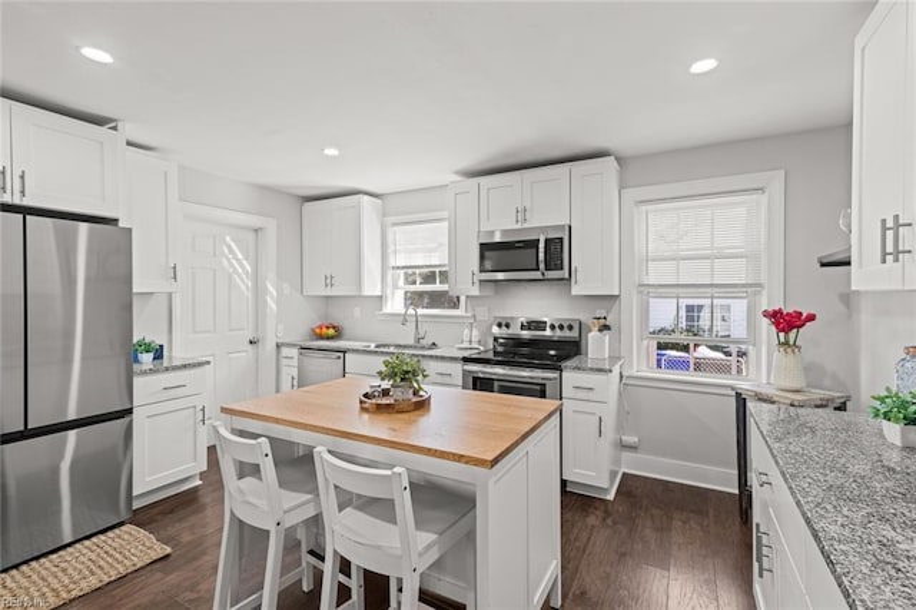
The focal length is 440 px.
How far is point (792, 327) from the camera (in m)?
2.647
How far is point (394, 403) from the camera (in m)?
2.006
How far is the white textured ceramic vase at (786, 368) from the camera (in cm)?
264.1
